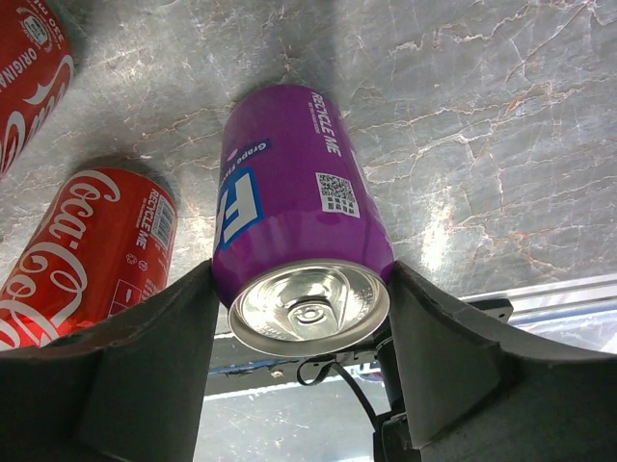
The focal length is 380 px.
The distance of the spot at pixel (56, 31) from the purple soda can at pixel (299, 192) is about 11.9 cm.
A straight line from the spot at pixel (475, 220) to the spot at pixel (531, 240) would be 6.2 cm long.
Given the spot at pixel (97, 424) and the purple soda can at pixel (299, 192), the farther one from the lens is the purple soda can at pixel (299, 192).
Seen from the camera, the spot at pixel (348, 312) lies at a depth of 13.3 cm.
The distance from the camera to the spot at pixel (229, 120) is 18.1 cm.
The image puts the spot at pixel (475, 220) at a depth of 27.1 cm.
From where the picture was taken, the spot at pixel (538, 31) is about 18.2 cm away.
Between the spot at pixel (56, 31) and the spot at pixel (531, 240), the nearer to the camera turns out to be the spot at pixel (56, 31).
